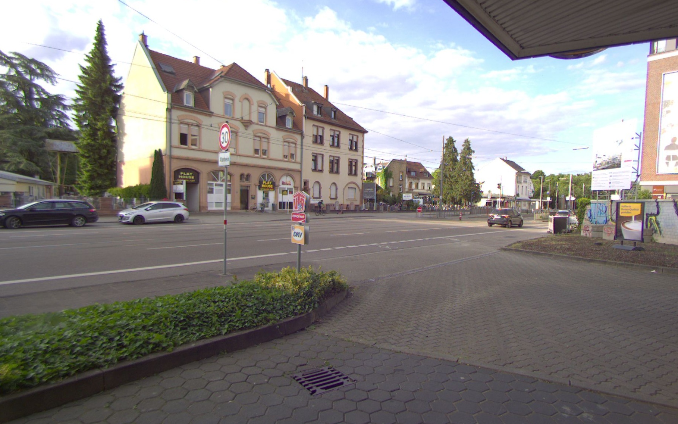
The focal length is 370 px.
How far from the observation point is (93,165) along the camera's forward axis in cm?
3974

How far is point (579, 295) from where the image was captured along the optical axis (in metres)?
6.38

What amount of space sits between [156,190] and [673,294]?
33712mm

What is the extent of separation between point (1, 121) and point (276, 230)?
6767 centimetres

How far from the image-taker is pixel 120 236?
14.7 meters

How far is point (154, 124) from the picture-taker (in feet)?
112

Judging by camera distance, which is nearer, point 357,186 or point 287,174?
point 287,174

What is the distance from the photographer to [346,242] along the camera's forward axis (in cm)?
1499

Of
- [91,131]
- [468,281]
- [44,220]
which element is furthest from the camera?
[91,131]

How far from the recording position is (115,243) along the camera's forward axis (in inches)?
500

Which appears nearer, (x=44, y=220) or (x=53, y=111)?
(x=44, y=220)

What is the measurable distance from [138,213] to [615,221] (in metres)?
25.5

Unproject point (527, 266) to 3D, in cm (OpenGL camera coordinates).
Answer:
(495, -138, -952)

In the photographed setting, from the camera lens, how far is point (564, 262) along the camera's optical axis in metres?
9.95

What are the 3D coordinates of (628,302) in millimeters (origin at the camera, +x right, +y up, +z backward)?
(4714, -1417, -5838)

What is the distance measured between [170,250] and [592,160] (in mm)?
20176

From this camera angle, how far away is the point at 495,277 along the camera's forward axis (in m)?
8.27

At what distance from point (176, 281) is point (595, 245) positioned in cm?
1280

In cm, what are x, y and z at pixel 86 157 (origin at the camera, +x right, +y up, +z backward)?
(-2661, 554, -3947)

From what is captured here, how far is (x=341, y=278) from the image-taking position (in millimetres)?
8146

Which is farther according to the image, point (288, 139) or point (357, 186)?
point (357, 186)

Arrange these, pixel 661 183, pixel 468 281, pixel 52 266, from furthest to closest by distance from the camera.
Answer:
pixel 661 183, pixel 52 266, pixel 468 281

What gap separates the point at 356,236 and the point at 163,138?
77.1 ft
